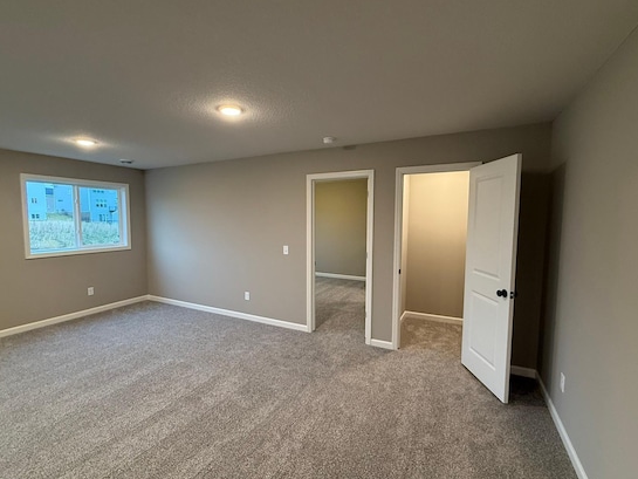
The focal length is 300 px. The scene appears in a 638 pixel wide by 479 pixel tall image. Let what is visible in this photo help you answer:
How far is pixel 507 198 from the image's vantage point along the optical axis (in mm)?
2577

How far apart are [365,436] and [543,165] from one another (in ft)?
9.35

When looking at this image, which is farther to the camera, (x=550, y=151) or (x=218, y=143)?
(x=218, y=143)

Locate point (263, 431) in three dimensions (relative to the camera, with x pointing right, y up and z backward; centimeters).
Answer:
(-41, -140, -219)

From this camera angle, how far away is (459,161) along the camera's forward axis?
3.23 m

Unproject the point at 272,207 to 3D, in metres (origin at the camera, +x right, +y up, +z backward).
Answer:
(-0.68, 0.45, -4.34)

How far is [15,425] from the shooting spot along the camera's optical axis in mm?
2189

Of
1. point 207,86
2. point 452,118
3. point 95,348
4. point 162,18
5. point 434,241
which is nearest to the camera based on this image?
point 162,18

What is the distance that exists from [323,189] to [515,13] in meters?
6.33

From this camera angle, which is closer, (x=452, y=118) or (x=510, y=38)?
(x=510, y=38)

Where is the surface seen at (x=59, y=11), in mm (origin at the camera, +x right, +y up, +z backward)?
(-1111, 973, -1259)

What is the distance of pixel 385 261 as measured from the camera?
12.0 feet

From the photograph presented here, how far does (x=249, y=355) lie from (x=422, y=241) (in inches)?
117

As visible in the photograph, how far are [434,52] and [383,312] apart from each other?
279 cm

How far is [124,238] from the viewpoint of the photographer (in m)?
5.34

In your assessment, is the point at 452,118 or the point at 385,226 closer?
the point at 452,118

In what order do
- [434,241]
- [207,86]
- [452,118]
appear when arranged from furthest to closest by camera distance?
[434,241]
[452,118]
[207,86]

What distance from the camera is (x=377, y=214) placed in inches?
144

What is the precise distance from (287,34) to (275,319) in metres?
3.71

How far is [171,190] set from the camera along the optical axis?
521 centimetres

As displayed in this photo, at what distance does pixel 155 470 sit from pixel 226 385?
0.97 m

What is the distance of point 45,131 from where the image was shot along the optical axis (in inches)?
119

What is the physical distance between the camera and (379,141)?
3.55 metres
